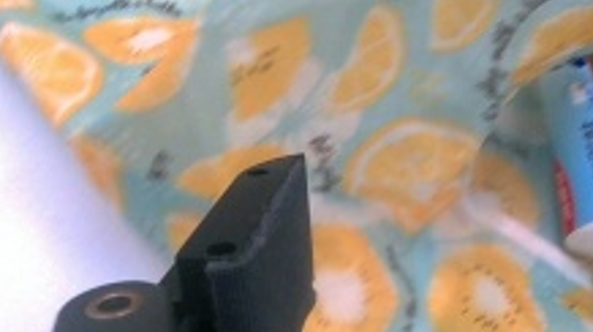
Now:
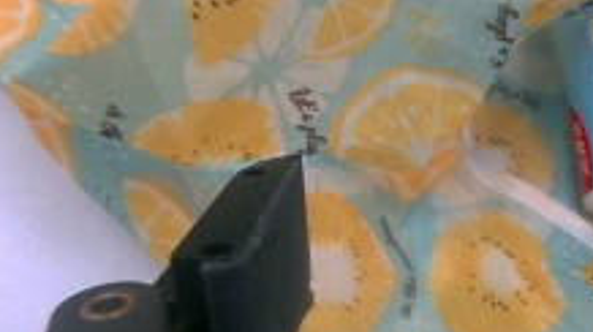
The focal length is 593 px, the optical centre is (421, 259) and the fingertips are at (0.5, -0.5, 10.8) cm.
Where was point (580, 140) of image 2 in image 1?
[563, 187]
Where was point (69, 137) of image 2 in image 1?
[121, 178]
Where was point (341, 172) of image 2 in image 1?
[353, 207]
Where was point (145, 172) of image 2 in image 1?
[185, 208]
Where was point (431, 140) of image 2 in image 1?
[432, 180]
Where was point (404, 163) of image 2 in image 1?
[409, 199]
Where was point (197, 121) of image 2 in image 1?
[231, 164]
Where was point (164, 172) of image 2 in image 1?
[198, 205]
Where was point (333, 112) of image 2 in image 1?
[347, 156]
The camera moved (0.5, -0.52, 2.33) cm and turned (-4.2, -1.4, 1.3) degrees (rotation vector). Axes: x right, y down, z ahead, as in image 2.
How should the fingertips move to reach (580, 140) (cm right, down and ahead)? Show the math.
Match in image 1: (563, 187)
Lens distortion: small
Without the rotation = (563, 187) rotated by (4.2, 1.4, -1.3) degrees = (578, 138)
Shift in x = 578 - 580 = -2 px, too small to triangulate
Depth by eye: about 19.9 cm
Right of the camera = (x - centre x) * depth / focal length = (580 - 421) * 19.9 / 593 = 5.3 cm
Down from the camera = (y - centre y) * depth / focal length = (140 - 259) * 19.9 / 593 = -4.0 cm
From the fingertips = (right, down, depth) - fingertips = (5.3, -4.0, 19.9) - (0.5, -0.5, 10.8) = (4.8, -3.5, 9.1) cm
Between the fingers? no
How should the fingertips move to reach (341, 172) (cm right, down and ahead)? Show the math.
Match in image 1: (353, 207)
Lens distortion: small
Without the rotation = (353, 207) rotated by (4.2, 1.4, -1.3) degrees = (365, 164)
Shift in x = 365 - 341 = 24 px
Pixels from centre = 365 - 421 = -56 px
Depth = (focal length * move right - pixels from centre * move ahead) / shift = (593 * 0.5 - (-56) * 2.33) / 24 = (296.5 - (-130.48)) / 24 = 426.98 / 24 = 17.8 cm
Right of the camera = (x - centre x) * depth / focal length = (341 - 421) * 17.8 / 593 = -2.4 cm
Down from the camera = (y - centre y) * depth / focal length = (172 - 259) * 17.8 / 593 = -2.6 cm
From the fingertips = (right, down, depth) - fingertips = (-2.4, -2.6, 17.8) - (0.5, -0.5, 10.8) = (-2.9, -2.1, 7.0) cm
Between the fingers? no
